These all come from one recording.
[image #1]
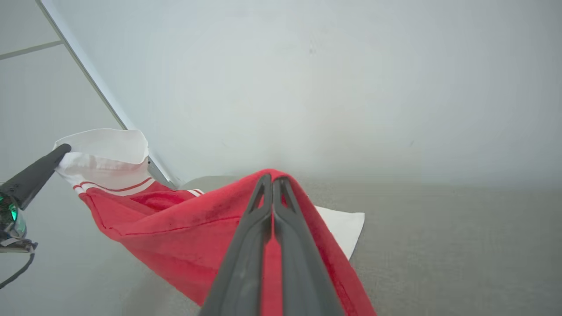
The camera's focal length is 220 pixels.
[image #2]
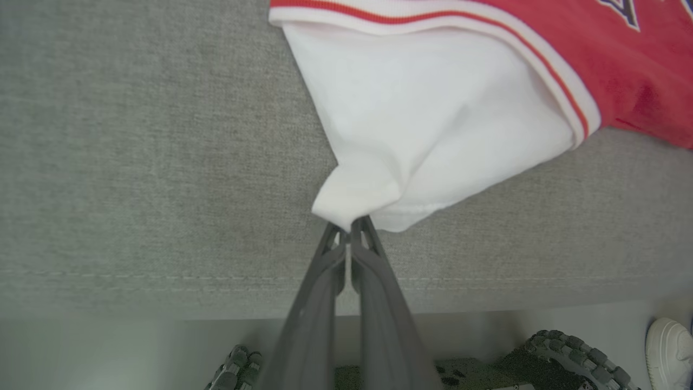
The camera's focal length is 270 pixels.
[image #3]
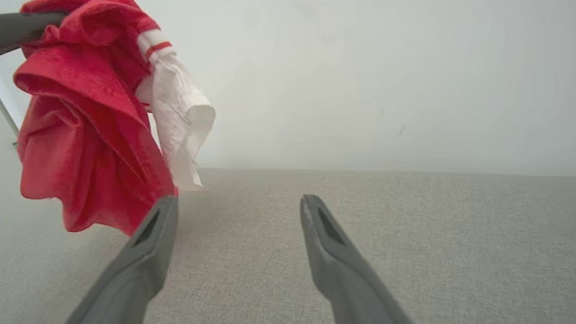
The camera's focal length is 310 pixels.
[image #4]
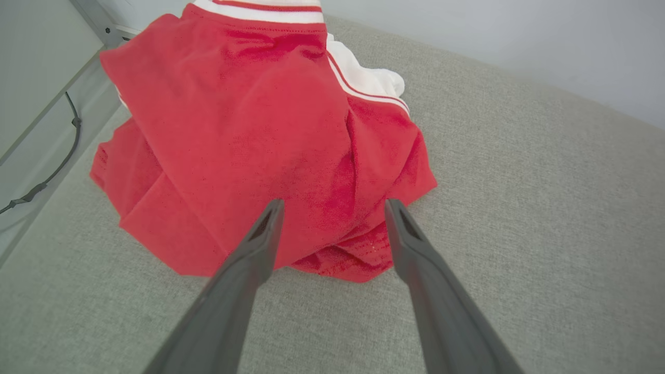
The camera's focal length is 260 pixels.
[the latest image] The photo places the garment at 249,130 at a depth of 0.14 m.
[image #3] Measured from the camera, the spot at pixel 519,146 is 0.51 m away.
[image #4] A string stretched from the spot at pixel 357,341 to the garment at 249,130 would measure 0.13 m.
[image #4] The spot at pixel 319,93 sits 0.15 m from the camera.
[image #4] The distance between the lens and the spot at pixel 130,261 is 0.16 m.
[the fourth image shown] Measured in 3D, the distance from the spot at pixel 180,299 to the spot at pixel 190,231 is 0.05 m.
